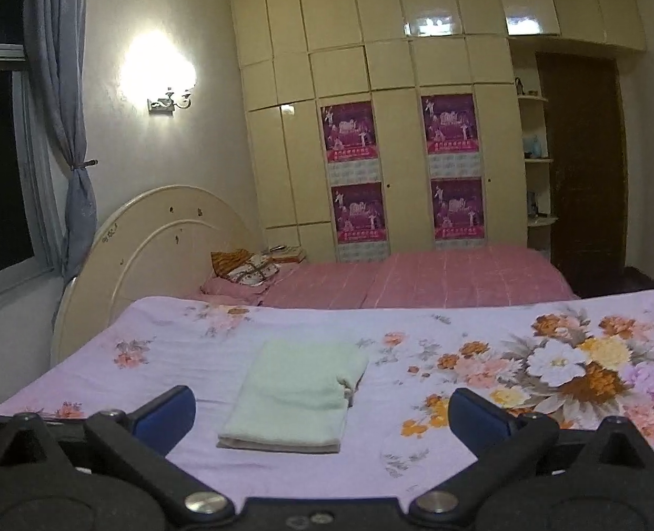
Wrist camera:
Of the spot at pixel 33,281 and the spot at pixel 177,222, which has the smaller depth? The spot at pixel 33,281.
Of the spot at pixel 213,89 and the spot at pixel 72,174, which has the smaller depth? The spot at pixel 72,174.
Of the spot at pixel 311,112 and the spot at pixel 580,365, which has the smaller depth? The spot at pixel 580,365.
What depth does the camera see the spot at pixel 230,38 at? 265 cm.
In the actual world, the spot at pixel 177,222 is how far from the spot at pixel 311,112? 141 cm.
What is the direct line distance between the spot at pixel 33,281 and the spot at pixel 213,89? 179 cm.
